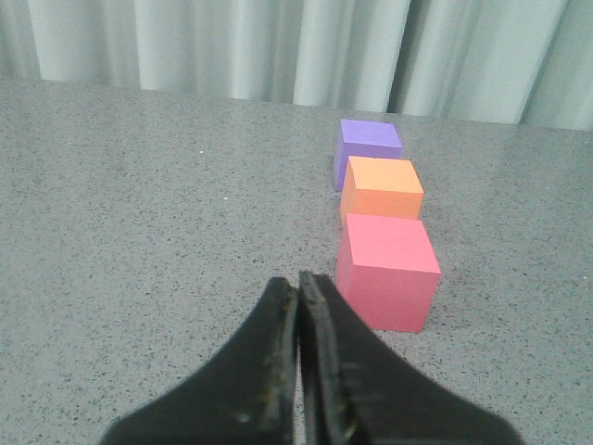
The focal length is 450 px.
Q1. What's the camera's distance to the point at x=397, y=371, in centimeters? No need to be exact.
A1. Approx. 7 cm

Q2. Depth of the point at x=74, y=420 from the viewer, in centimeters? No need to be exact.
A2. Approx. 26 cm

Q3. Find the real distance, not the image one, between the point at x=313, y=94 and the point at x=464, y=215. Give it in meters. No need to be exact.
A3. Approx. 0.32 m

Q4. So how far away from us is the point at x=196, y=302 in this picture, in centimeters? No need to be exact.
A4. Approx. 34 cm

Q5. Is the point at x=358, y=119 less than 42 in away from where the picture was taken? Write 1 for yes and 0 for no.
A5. 1

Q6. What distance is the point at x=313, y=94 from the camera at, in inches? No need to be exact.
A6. Approx. 27 in

